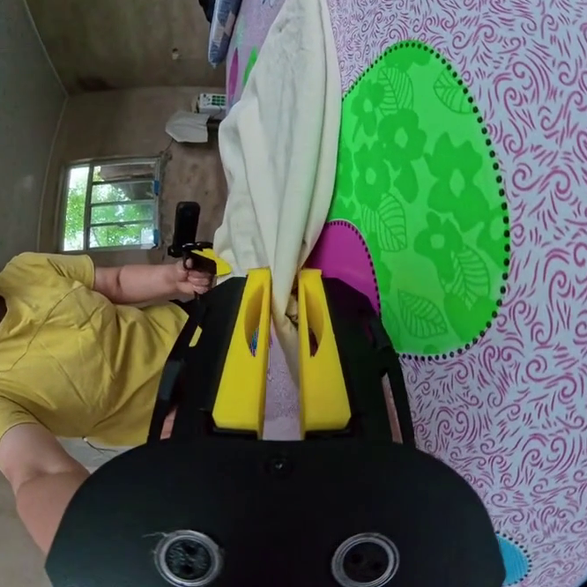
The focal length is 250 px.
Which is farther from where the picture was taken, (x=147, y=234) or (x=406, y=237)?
(x=147, y=234)

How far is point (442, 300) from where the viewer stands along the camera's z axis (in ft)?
0.311

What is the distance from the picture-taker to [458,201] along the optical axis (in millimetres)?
80

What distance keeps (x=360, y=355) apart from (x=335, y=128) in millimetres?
135

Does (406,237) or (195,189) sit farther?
(195,189)

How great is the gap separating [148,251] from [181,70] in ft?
9.052

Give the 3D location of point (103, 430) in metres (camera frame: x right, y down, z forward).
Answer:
(-0.430, 0.329, 0.425)

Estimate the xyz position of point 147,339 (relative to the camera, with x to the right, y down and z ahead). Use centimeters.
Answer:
(-37.0, 12.4, 56.5)

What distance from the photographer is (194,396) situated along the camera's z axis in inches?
2.57

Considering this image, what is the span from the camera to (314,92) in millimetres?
124

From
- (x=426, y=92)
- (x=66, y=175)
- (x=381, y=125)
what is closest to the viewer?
(x=426, y=92)

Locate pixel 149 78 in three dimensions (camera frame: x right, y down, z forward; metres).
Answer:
(-2.175, -3.267, 2.489)

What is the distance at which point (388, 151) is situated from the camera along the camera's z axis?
0.355ft

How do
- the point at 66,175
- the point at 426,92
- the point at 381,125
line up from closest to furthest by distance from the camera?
the point at 426,92 < the point at 381,125 < the point at 66,175

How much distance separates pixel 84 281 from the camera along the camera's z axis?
20.82 inches

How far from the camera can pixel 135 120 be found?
8.866ft

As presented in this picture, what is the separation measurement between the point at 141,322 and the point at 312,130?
63.4 cm

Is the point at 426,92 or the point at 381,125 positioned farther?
the point at 381,125

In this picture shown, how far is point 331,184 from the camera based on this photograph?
0.477 feet

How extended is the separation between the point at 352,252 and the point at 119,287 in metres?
0.698

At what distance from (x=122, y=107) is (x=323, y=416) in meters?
4.665

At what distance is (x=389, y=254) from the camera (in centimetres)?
12.1

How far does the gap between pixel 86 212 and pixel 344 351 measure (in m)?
4.216
